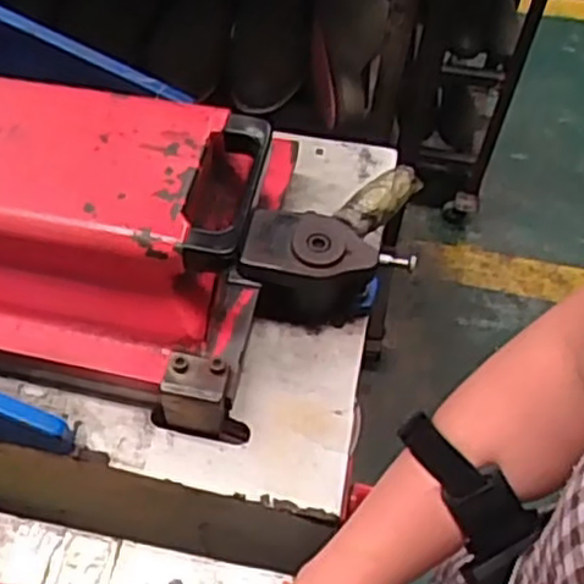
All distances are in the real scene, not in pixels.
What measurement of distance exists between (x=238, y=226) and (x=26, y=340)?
198mm

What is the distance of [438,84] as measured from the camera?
171.0 cm

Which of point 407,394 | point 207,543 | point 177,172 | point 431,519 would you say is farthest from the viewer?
point 407,394

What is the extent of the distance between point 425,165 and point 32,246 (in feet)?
4.440

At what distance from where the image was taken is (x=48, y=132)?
0.654 metres

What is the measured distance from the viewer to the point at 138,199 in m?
0.614

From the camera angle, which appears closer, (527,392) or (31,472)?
(527,392)

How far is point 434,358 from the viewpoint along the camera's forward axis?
172.7 cm

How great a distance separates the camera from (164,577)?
582mm

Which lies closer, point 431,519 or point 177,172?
point 431,519

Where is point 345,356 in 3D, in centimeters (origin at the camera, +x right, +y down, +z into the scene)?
(4.3, 5.4, 69.9)

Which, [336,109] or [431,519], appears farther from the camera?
[336,109]

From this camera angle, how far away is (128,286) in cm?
62.3

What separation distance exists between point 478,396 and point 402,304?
128.6 centimetres

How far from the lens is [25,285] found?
63.7cm

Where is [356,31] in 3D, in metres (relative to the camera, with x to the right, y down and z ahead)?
(0.083, -0.348, 1.091)

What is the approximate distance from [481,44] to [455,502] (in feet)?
4.728

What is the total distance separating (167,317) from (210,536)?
200 mm

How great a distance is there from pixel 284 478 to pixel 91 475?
15.4cm

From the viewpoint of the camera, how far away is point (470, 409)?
0.479m

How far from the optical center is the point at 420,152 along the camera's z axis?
5.968 ft

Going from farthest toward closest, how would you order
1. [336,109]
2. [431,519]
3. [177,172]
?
1. [336,109]
2. [177,172]
3. [431,519]

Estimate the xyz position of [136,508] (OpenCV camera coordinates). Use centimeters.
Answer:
(-13.3, 18.4, 68.0)
